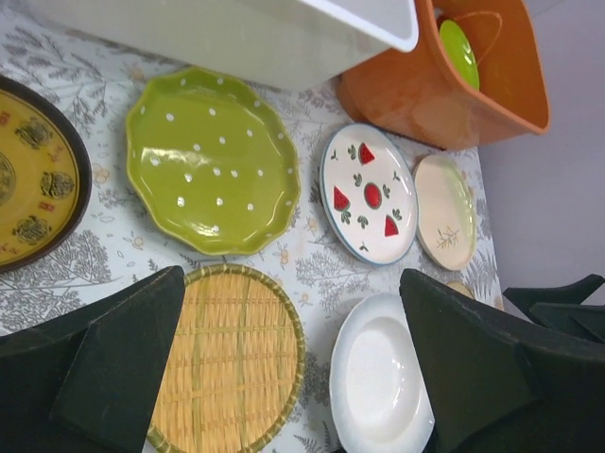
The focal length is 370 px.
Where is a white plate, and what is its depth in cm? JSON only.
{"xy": [369, 192], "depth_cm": 53.7}
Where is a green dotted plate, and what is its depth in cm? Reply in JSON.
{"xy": [213, 169], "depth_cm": 38.0}
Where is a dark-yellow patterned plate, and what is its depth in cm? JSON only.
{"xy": [44, 164], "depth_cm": 28.9}
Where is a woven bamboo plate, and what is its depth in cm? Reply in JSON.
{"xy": [230, 387], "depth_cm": 34.9}
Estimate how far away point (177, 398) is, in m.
0.313
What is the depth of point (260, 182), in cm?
41.5
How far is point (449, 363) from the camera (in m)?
0.104
